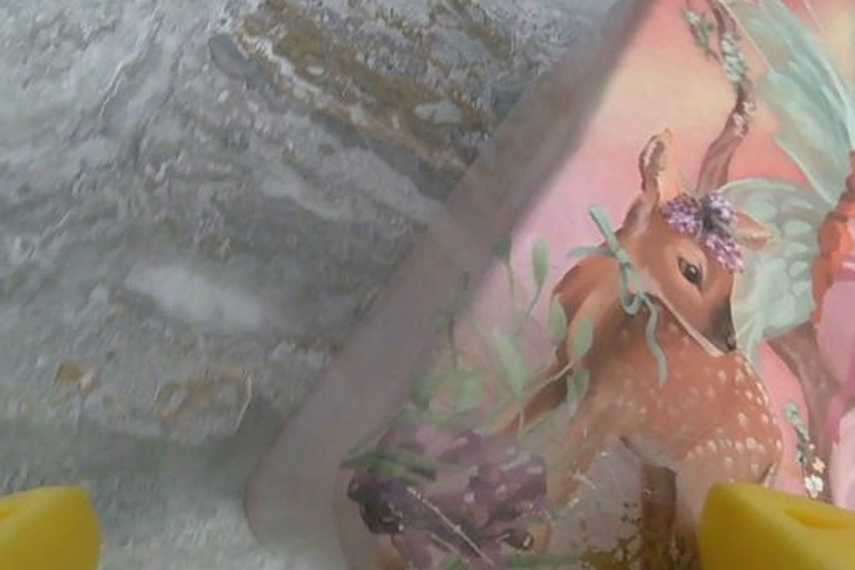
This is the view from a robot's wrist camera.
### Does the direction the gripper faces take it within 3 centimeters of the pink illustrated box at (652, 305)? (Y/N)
N.

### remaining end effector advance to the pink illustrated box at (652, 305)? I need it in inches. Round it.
1 inch.

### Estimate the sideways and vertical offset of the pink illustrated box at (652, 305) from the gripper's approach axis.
It's 4.1 centimeters right and 2.3 centimeters up.

